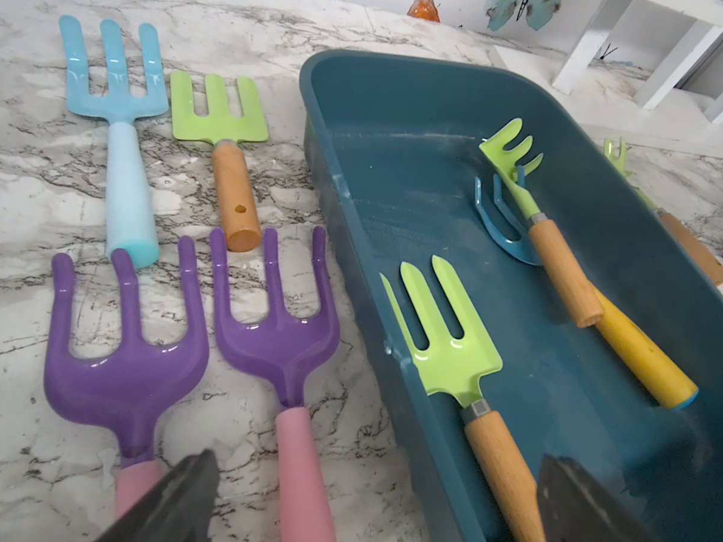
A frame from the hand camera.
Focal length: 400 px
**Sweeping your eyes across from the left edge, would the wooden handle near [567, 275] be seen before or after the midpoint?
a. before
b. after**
b

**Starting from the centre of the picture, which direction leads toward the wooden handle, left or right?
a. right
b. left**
a

